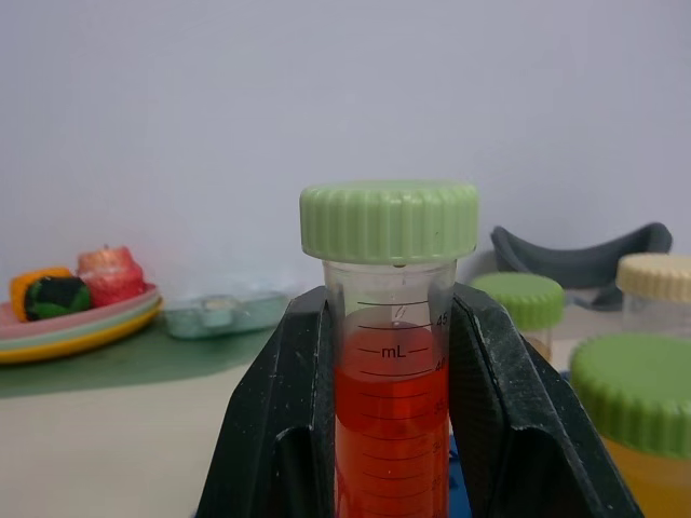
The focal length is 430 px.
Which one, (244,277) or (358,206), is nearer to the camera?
(358,206)

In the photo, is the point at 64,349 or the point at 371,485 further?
the point at 64,349

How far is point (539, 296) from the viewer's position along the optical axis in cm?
16.7

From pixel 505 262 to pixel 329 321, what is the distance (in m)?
0.47

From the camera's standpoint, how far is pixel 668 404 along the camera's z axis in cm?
9.6

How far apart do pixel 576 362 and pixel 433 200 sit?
0.08 metres

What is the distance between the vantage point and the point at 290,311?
8.4 cm

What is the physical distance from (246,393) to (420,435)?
0.131ft

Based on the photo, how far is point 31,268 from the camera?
0.57 m

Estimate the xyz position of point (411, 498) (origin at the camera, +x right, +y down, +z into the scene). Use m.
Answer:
(0.014, 0.050, 0.090)

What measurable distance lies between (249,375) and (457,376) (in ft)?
0.13

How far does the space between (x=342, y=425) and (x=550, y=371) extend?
1.74 inches

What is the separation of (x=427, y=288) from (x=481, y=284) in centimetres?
11.2

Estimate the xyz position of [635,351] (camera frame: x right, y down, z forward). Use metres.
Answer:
(0.081, 0.025, 0.119)

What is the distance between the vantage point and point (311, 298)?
0.298 feet

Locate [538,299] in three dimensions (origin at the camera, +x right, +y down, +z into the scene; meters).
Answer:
(0.075, 0.014, 0.166)

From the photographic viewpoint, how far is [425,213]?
0.07 m

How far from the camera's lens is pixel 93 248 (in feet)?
1.88

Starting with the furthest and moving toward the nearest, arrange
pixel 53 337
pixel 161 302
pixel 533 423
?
pixel 161 302, pixel 53 337, pixel 533 423

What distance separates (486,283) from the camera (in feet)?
0.60

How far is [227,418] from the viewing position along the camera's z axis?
61 millimetres

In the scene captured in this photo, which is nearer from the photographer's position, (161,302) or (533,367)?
(533,367)

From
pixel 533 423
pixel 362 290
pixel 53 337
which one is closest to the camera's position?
pixel 533 423
